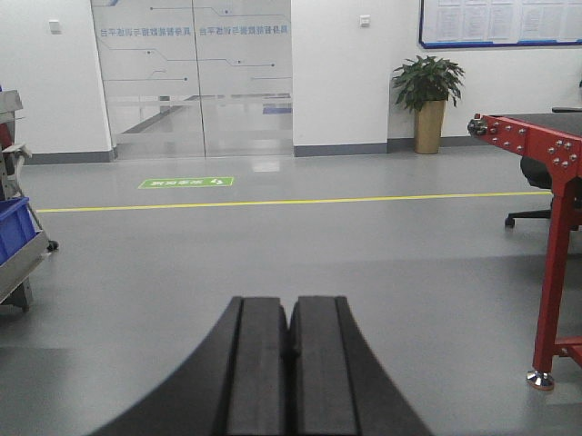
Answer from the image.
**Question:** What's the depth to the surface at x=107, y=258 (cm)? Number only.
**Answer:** 231.2

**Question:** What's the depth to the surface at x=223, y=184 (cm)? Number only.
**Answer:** 357.2

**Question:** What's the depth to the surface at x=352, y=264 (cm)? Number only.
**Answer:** 218.5

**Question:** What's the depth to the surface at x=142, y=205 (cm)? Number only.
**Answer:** 311.7

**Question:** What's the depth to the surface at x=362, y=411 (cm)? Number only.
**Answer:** 7.7

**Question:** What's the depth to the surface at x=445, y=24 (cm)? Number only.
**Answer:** 433.5

